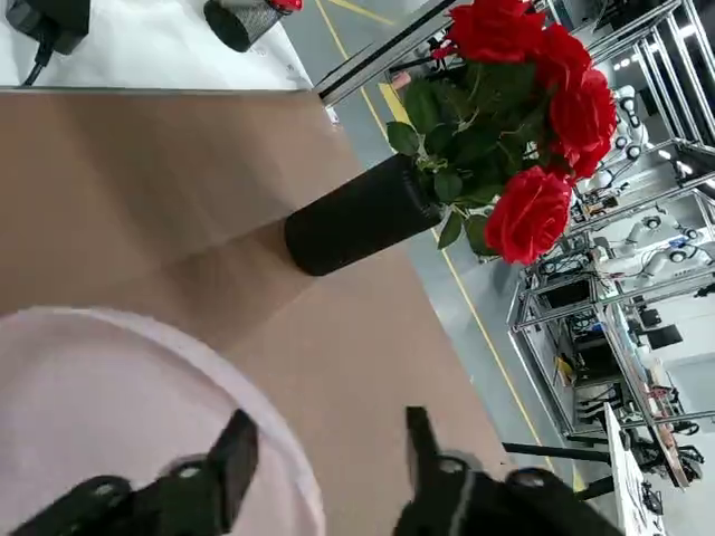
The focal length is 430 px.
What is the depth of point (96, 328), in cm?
19.7
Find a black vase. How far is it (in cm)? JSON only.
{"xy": [381, 209], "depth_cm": 49.1}
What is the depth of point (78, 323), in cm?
19.8
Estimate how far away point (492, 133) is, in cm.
44.7
